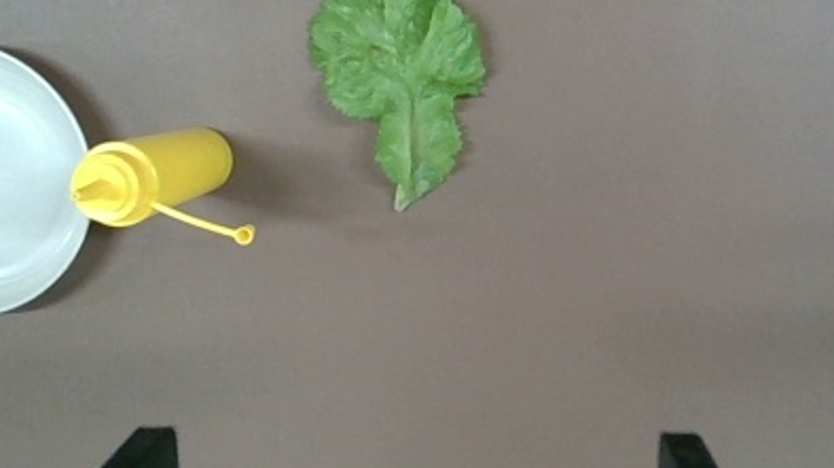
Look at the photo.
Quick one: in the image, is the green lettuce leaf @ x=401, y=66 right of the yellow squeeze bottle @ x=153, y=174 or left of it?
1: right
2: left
1
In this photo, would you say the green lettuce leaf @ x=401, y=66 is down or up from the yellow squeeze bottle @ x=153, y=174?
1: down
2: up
2
